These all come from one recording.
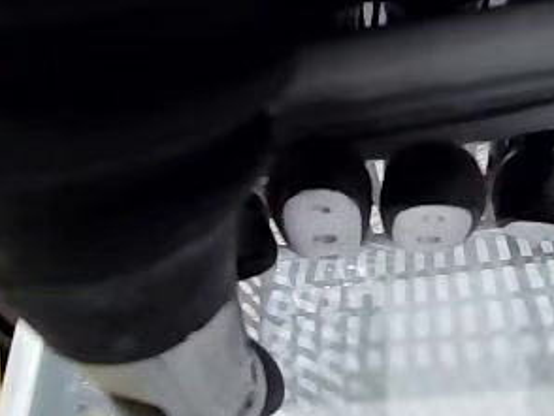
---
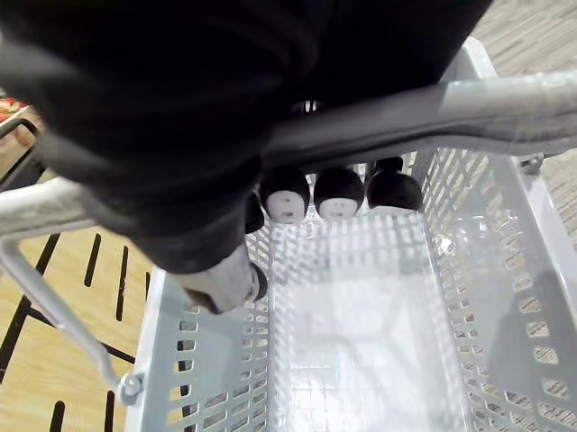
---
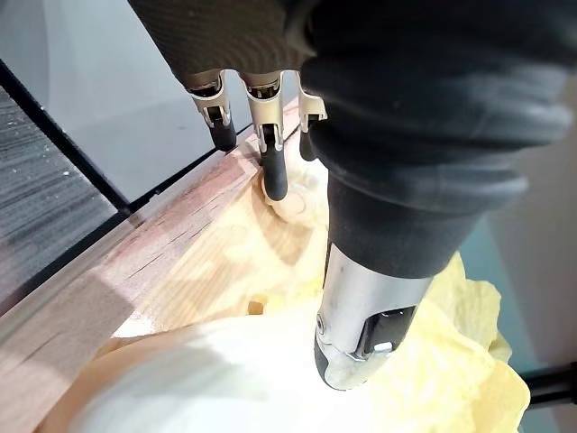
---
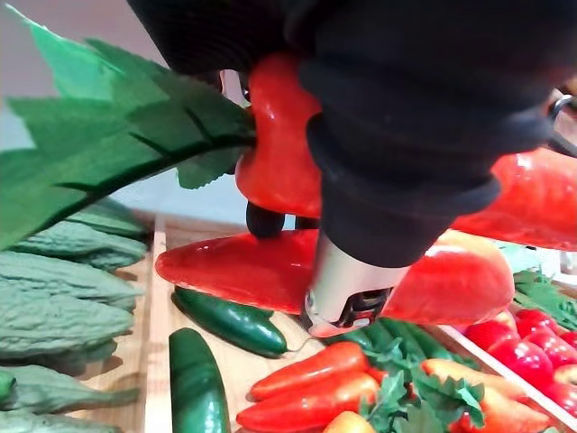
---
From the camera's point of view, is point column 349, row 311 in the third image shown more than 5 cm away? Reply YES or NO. YES
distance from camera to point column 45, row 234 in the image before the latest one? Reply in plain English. Along the camera's viewing axis, point column 45, row 234 in the image before the latest one is 63.0 cm out.
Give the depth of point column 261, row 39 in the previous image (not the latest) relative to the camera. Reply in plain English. Point column 261, row 39 in the previous image (not the latest) sits 7.2 cm from the camera.
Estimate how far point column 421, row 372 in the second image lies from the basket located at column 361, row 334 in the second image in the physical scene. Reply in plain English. The basket located at column 361, row 334 in the second image and point column 421, row 372 in the second image are 7.0 cm apart.
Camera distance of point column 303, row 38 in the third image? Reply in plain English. The camera is separated from point column 303, row 38 in the third image by 6.1 cm.
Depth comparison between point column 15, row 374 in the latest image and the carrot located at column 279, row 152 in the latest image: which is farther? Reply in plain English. In terms of distance to the camera, between point column 15, row 374 in the latest image and the carrot located at column 279, row 152 in the latest image the larger belongs to point column 15, row 374 in the latest image.
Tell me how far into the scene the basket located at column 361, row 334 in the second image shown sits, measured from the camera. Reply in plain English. Looking through the camera, the basket located at column 361, row 334 in the second image shown is about 32.1 cm away.
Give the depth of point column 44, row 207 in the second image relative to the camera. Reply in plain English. Measured from the camera, point column 44, row 207 in the second image is 7.7 cm away.
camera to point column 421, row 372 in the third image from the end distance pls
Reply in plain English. Along the camera's viewing axis, point column 421, row 372 in the third image from the end is 29.1 cm out.
